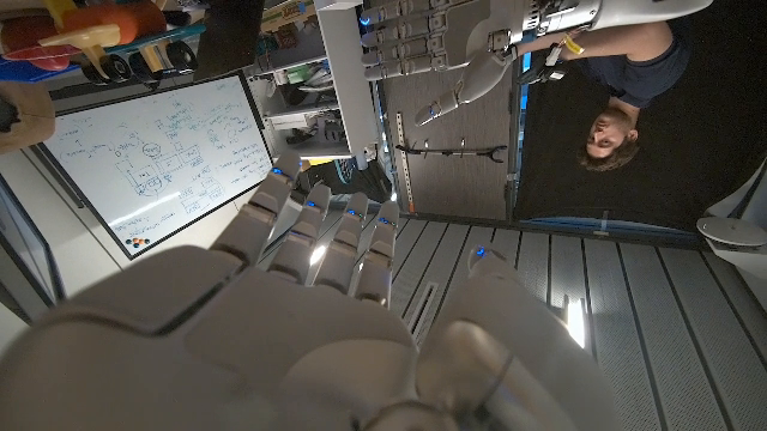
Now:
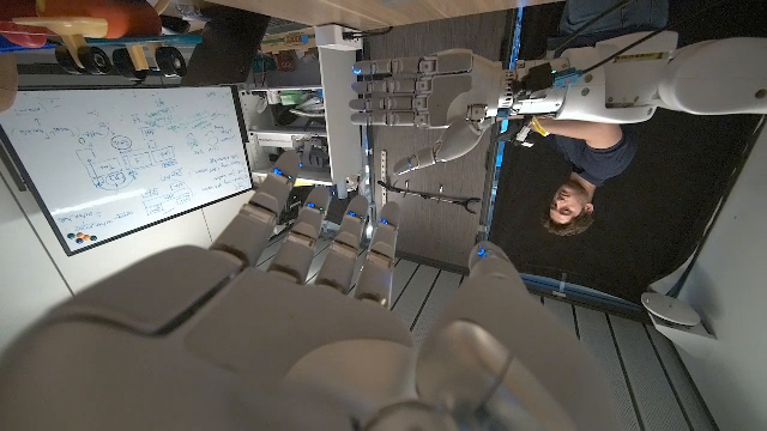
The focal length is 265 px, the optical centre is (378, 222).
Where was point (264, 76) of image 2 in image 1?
[268, 57]
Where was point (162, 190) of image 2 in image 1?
[195, 189]
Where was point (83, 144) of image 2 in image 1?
[120, 156]
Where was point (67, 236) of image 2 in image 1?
[126, 242]
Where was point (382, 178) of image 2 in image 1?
[401, 142]
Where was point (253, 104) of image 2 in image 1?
[262, 89]
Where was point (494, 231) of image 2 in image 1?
[524, 178]
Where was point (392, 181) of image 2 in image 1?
[411, 143]
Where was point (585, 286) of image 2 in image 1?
[630, 221]
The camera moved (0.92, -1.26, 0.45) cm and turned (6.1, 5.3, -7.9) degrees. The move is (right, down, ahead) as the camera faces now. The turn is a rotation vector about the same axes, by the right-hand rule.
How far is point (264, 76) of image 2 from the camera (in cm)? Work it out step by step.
Match in image 1: (268, 57)
Lens distortion: small, but non-square pixels can throw off triangulation
Estimated depth ≈ 203.4 cm
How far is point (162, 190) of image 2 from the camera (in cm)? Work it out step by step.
Match in image 1: (195, 189)
Lens distortion: small
With the camera's turn undone = (195, 189) rotated by (-6.1, -5.3, 7.9) degrees = (164, 188)
Shift in x = 164 - 162 = 2 px, too small to triangulate
Estimated depth ≈ 166.7 cm
